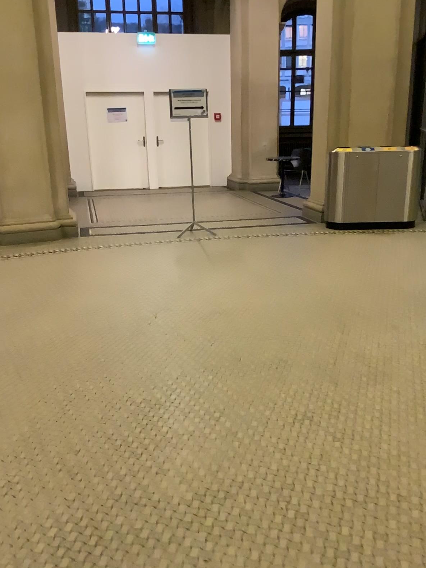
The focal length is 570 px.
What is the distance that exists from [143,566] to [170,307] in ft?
8.62

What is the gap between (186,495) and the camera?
7.14 ft

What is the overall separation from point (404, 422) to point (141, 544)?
1.37 meters

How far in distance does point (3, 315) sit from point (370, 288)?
288 cm

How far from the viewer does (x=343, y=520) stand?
201 cm

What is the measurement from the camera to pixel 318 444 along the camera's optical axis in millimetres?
2497

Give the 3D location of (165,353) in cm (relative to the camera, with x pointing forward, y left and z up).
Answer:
(352, 29, -42)

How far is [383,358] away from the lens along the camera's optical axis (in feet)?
11.0

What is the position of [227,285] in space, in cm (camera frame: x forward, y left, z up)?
(485, -12, -2)

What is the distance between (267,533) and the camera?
1958 mm

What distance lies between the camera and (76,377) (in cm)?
321

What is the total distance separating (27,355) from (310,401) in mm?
1744

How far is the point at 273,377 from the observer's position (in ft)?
10.4

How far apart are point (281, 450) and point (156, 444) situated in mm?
550

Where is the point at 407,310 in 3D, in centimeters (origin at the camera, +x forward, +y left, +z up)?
(420, -144, -19)

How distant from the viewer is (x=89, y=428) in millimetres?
2681

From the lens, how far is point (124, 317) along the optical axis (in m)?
4.13
